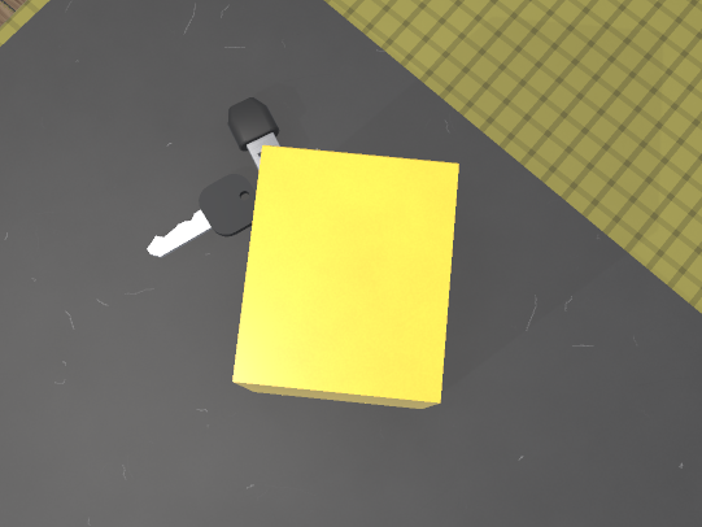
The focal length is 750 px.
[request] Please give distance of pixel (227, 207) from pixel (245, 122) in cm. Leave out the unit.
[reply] 3.4
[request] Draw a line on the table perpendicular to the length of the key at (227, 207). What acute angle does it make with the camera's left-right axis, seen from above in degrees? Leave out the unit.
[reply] 57
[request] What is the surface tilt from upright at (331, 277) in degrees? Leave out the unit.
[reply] 90
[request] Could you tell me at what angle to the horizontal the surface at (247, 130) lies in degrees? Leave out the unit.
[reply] 1
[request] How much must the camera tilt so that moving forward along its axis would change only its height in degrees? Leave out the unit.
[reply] 13
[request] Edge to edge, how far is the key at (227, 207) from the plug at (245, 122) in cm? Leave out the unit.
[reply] 0.6
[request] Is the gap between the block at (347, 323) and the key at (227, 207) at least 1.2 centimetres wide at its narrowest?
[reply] no
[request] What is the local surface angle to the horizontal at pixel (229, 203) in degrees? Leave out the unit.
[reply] 0
